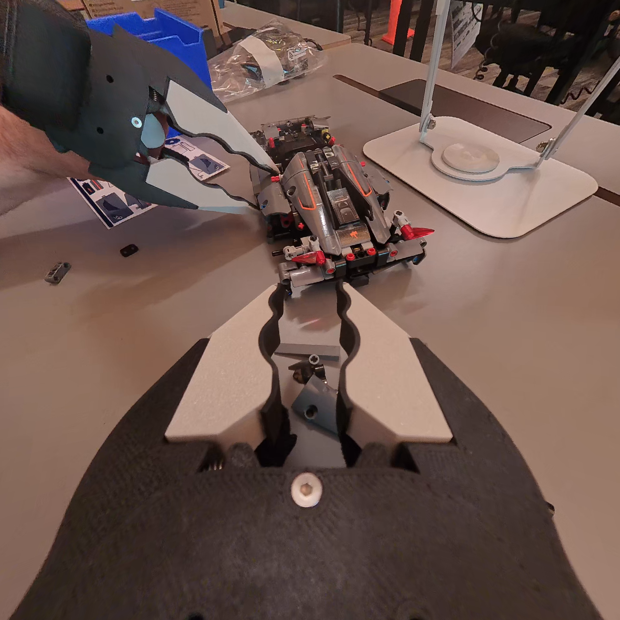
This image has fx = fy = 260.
For this image, determine the depth of the blue bin located at (174, 36). I'd estimate 31 cm.
Which has more distance from the camera: the small black connector located at (307, 369) or the instruction sheet located at (110, 201)? The instruction sheet, I'd say.
what depth is the grey panel located at (317, 407) at About 16 cm.
So how far away from us is the spot at pixel (263, 489) in this picture? The camera is 5 cm from the spot at pixel (263, 489).
From where this photo was taken, how far away is the plastic bag located at (268, 57)? 45 cm from the camera.
Is the spot at pixel (614, 5) further away from the camera than the spot at pixel (206, 435)? yes
